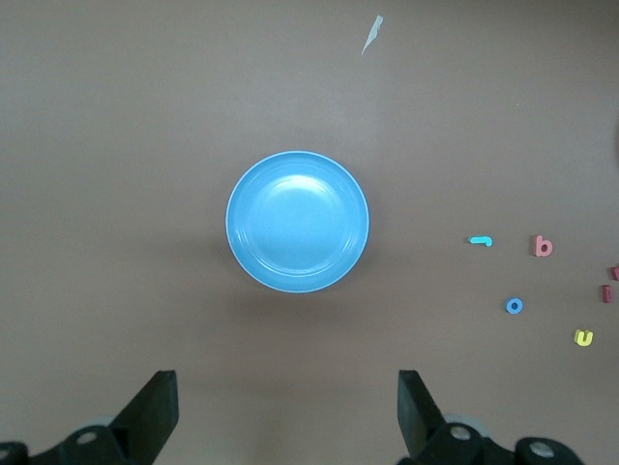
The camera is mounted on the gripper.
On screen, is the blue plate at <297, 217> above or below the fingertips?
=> above
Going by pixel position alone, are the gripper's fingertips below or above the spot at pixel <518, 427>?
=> above
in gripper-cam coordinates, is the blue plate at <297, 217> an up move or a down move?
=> up
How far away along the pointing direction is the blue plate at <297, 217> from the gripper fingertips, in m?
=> 0.378
